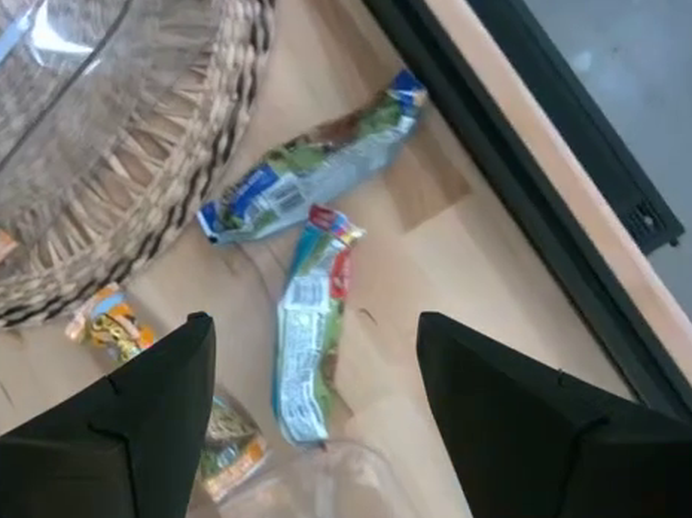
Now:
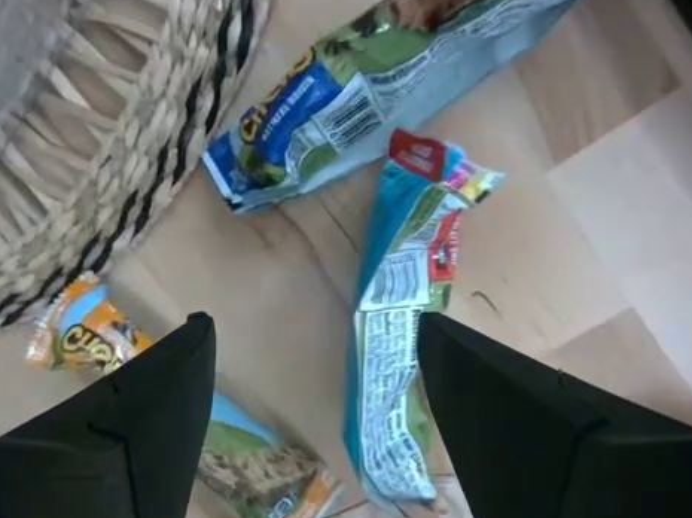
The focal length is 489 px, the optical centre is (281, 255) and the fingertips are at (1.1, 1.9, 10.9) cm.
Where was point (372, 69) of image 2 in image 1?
[296, 169]
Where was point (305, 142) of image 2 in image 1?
[258, 207]
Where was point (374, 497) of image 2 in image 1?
[287, 438]
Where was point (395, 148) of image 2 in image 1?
[311, 215]
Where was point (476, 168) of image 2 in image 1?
[352, 226]
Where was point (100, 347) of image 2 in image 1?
[117, 328]
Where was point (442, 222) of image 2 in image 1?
[336, 259]
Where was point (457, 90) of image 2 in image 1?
[347, 184]
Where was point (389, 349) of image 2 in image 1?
[301, 337]
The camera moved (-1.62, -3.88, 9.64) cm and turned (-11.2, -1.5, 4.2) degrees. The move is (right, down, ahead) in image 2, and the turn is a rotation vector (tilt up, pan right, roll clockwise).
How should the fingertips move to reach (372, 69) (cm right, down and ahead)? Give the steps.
Same point in image 1: (296, 169)
Lens distortion: small
Corrected for the turn = (296, 169) rotated by (11.2, 1.5, -4.2) degrees = (300, 64)
Parallax in x = 300 − 372 = -72 px
Pixels from centre = 300 − 281 = 19 px
Depth = (focal length × move right − pixels from centre × move ahead) / parallax = (489 × (-1.62) − 19 × 9.64) / (-72) = (-792.18 − 183.16) / (-72) = -975.34 / (-72) = 13.5 cm
Right of the camera = (x − centre x) × depth / focal length = (372 − 281) × 13.5 / 489 = 2.5 cm
Down from the camera = (y − centre y) × depth / focal length = (69 − 255) × 13.5 / 489 = -5.1 cm
Offset = (right, down, depth) − fingertips = (2.5, -5.1, 13.5) − (1.1, 1.9, 10.9) = (1.4, -7.0, 2.6) cm
Between the fingers? no
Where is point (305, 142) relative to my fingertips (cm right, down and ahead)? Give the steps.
Same point in image 1: (258, 207)
Lens distortion: small
Corrected for the turn = (258, 207) rotated by (11.2, 1.5, -4.2) degrees = (263, 109)
Parallax in x = 263 − 305 = -42 px
Pixels from centre = 263 − 281 = -18 px
Depth = (focal length × move right − pixels from centre × move ahead) / parallax = (489 × (-1.62) − (-18) × 9.64) / (-42) = (-792.18 − (-173.52)) / (-42) = -618.66 / (-42) = 14.7 cm
Right of the camera = (x − centre x) × depth / focal length = (305 − 281) × 14.7 / 489 = 0.7 cm
Down from the camera = (y − centre y) × depth / focal length = (142 − 255) × 14.7 / 489 = -3.4 cm
Offset = (right, down, depth) − fingertips = (0.7, -3.4, 14.7) − (1.1, 1.9, 10.9) = (-0.4, -5.3, 3.8) cm
Between the fingers? no
